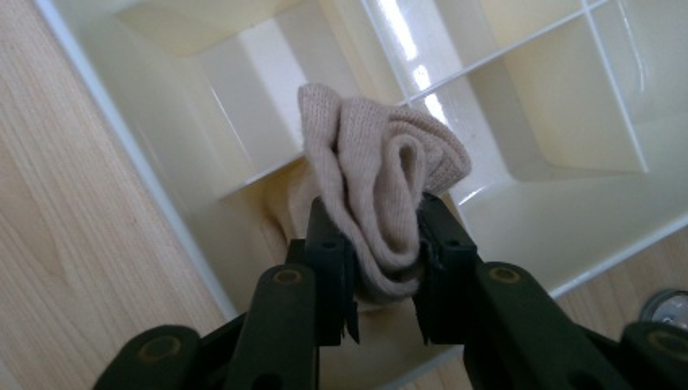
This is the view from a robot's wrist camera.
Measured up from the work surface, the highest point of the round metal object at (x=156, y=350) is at 94 mm.
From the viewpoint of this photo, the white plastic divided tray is 135 mm away.
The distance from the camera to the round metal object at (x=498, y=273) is 83 mm.
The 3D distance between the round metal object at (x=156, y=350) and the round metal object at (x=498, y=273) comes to 75 mm.
